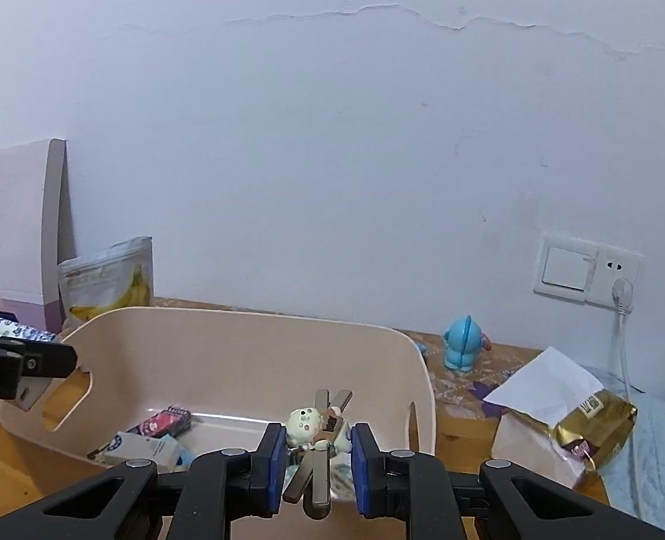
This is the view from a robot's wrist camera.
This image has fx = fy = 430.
(1) Of the white-and-blue packet at (148,447) and the keychain at (323,438), which is a longer way from the camera?
Solution: white-and-blue packet
(2) Of the spot at pixel (367,496) and the gold wrapper at (597,421), which is a longer way from the camera?
Solution: gold wrapper at (597,421)
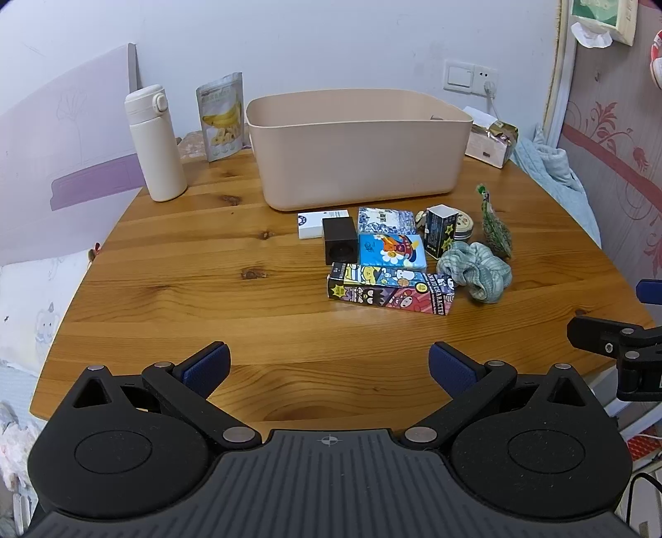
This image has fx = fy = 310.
(3) Of the banana snack pouch at (222,116) and the blue tissue pack at (391,250), which is a longer way from the camera?
Solution: banana snack pouch
(4) Of the long cartoon box at (391,288) and the beige bin at (355,149), which is a longer way from the camera?
Solution: beige bin
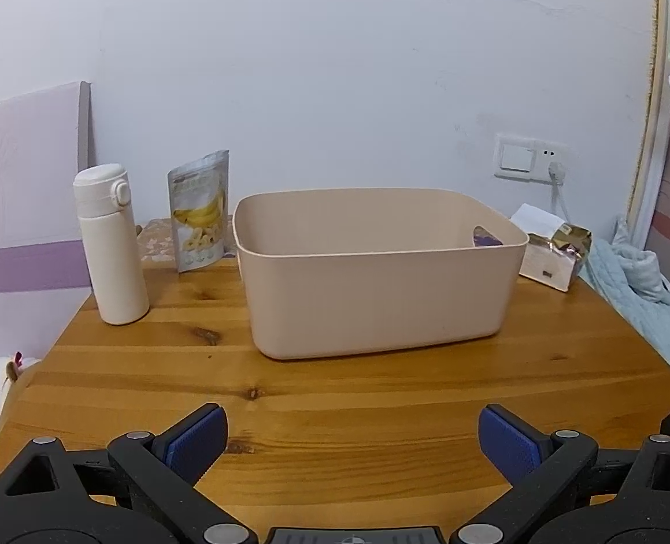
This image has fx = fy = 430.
(5) Of the spot at pixel (242,124) and the spot at pixel (102,271), which is a longer way from the camera?
Solution: spot at pixel (242,124)
(6) Of the wooden table at (355,391) and the spot at pixel (172,453), which is a longer way from the camera?
Solution: wooden table at (355,391)
